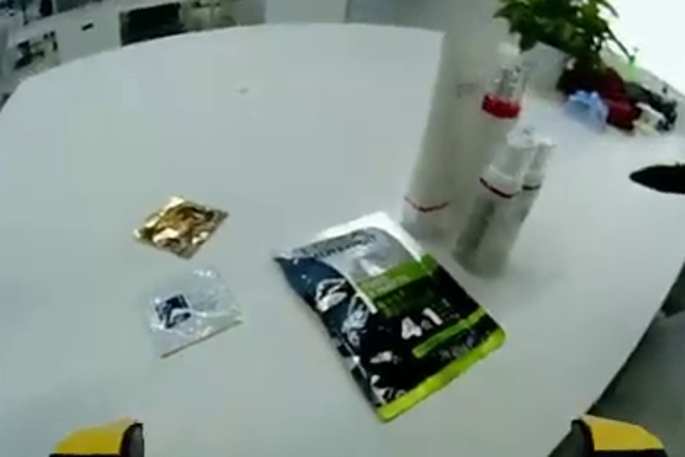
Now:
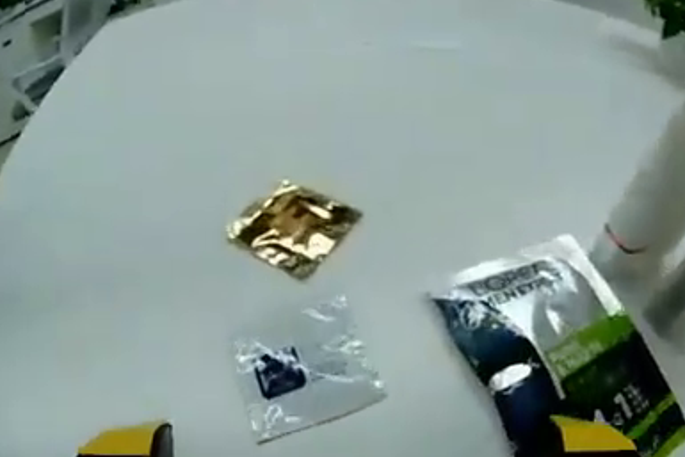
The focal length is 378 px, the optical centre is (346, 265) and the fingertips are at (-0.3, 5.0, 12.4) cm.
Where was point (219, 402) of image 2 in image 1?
[133, 343]
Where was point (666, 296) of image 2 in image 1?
[462, 239]
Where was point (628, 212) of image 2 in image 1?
[415, 182]
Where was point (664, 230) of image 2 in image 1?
[454, 191]
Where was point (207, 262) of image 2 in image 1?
[121, 254]
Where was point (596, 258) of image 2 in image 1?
[405, 223]
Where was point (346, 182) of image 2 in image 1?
[220, 188]
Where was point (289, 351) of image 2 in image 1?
[178, 297]
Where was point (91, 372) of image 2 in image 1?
[42, 342]
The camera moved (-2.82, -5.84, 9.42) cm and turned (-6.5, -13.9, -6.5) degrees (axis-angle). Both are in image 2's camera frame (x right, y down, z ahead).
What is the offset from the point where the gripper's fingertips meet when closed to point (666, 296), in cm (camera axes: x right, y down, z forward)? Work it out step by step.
Match in image 1: (462, 239)
Lens distortion: too large to triangulate
Estimated depth ≈ 17.0 cm
Right of the camera ≈ 19.8 cm
Down from the camera ≈ 1.9 cm
Offset = (right, down, depth) - fingertips = (19.8, 1.9, 17.0) - (-0.3, 5.0, 12.4) = (20.1, -3.1, 4.6) cm
Between the fingers? no
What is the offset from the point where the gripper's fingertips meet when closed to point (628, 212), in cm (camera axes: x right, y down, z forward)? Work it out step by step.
Match in image 1: (415, 182)
Lens distortion: too large to triangulate
Estimated depth ≈ 17.1 cm
Right of the camera ≈ 16.3 cm
Down from the camera ≈ -3.1 cm
Offset = (right, down, depth) - fingertips = (16.3, -3.1, 17.1) - (-0.3, 5.0, 12.4) = (16.6, -8.1, 4.7) cm
Between the fingers? no
